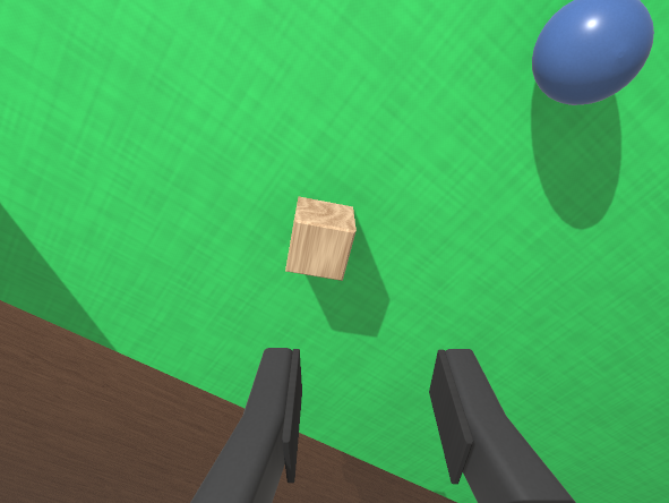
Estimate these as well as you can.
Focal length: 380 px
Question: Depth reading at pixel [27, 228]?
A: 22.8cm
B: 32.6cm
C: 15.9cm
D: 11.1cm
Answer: A

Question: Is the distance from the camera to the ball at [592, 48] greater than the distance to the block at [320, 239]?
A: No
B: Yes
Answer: A

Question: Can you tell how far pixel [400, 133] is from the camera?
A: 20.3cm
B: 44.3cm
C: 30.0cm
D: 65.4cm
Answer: A

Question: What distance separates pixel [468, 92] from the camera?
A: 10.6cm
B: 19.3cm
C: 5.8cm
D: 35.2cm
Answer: B

